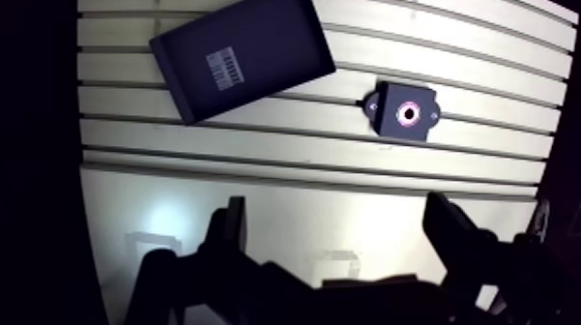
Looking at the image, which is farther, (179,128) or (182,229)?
(182,229)

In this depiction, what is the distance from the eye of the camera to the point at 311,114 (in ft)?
1.673

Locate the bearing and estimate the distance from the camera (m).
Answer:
[407,112], 0.496 m

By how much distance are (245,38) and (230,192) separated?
0.218 m

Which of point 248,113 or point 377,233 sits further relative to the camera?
point 377,233

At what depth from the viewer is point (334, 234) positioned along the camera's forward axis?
576 millimetres

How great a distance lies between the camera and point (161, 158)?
0.520 m

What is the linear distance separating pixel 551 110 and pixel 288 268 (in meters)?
0.536

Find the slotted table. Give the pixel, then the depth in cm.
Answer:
[250, 172], 53.8 cm

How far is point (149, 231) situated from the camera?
1.805 ft

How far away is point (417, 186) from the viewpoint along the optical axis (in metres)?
0.566

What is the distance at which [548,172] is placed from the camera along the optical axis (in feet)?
5.561

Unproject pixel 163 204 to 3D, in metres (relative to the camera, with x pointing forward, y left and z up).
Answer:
(0.533, 0.189, -0.063)

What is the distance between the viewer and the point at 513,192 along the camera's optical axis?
58.6 cm

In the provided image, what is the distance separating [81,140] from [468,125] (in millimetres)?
597

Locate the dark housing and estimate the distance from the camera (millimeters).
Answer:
(387, 120), 493 millimeters

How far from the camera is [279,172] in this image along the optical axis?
1.774 feet

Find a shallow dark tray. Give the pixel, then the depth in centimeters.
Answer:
(241, 63), 47.0 centimeters

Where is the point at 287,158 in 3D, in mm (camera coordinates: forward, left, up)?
(532, 4, 6)

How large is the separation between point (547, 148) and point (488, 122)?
0.155m

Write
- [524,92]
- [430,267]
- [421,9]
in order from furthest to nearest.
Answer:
1. [430,267]
2. [524,92]
3. [421,9]
